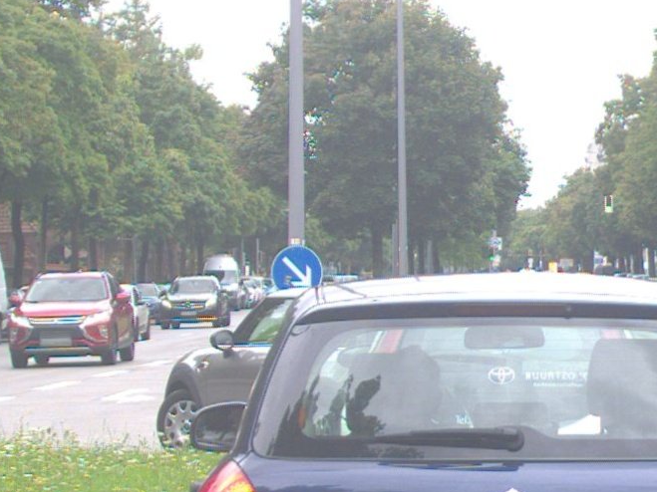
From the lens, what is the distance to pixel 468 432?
8.04m

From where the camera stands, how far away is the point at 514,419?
8284mm

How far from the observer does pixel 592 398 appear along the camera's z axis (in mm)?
8077

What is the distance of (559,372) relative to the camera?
25.9ft
